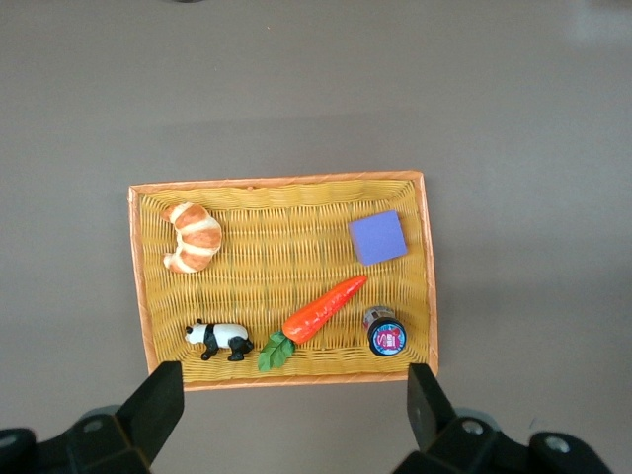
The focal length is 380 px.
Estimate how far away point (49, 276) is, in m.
0.571
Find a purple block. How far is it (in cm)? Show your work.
Position in the image: (376, 234)
Edges: (353, 245), (401, 231)
Apparent size = sqrt((401 - 353)**2 + (245 - 231)**2) = 50 px
Real size ~ 6.5 cm
Distance from the camera = focal length * real size / apparent size = 380 * 6.5 / 50 = 49.4 cm
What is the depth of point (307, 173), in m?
0.568
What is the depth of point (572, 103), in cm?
56.7
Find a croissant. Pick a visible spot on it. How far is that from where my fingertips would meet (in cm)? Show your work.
Where the fingertips would meet: pixel (295, 385), depth ~ 16.4 cm
Croissant: pixel (198, 231), depth ~ 51.9 cm
Forward = object depth - fingertip depth = 51.9 - 16.4 = 35.5 cm
Right of the fingertips ~ -15.3 cm
Down from the fingertips ~ -7.5 cm
Distance = sqrt(forward**2 + right**2 + down**2) = sqrt(35.5**2 + (-15.3)**2 + (-7.5)**2) = 39.4 cm
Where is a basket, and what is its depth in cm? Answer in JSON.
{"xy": [286, 251], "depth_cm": 57.0}
